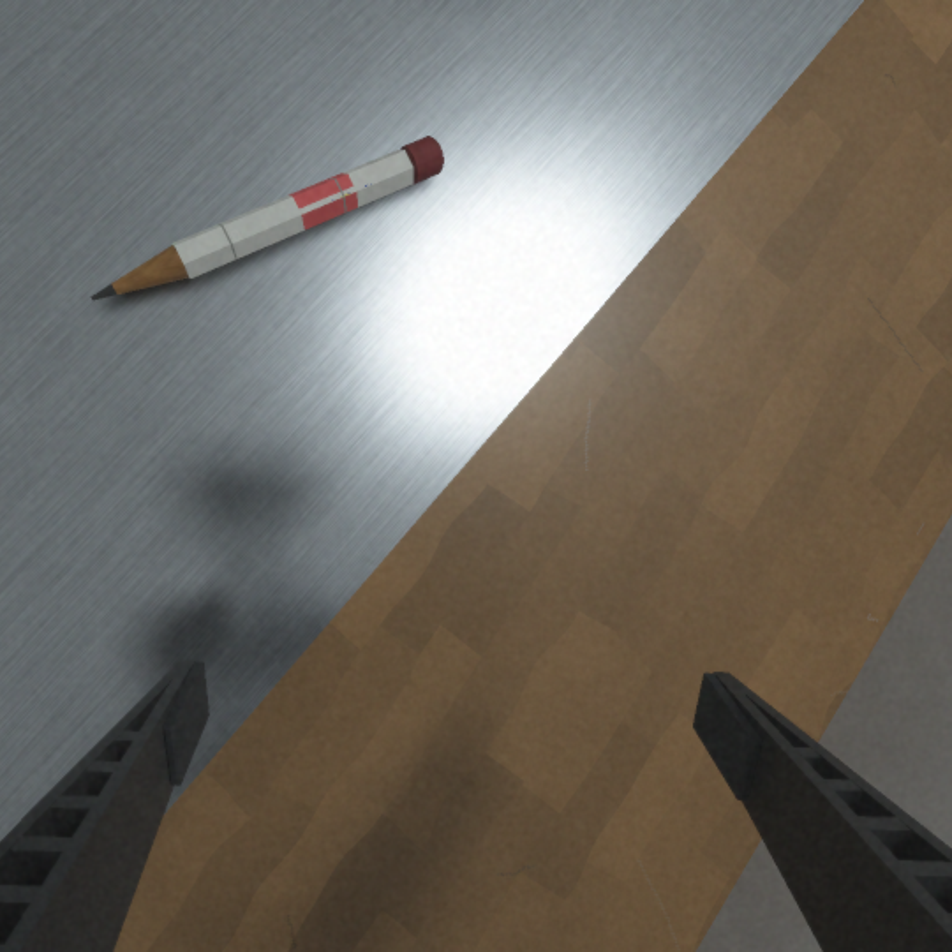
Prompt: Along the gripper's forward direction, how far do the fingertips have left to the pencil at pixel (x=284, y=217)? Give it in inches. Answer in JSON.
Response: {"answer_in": 2.6}

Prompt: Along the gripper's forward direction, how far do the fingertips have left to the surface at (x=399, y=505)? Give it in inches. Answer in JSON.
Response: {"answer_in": 2.2}

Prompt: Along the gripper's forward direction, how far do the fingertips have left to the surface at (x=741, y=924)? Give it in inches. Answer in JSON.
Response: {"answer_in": 4.1}

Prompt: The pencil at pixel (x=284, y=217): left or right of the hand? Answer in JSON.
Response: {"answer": "left"}

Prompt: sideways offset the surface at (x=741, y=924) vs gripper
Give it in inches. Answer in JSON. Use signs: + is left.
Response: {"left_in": -5.5}

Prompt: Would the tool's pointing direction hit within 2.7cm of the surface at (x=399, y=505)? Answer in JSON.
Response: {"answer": true}

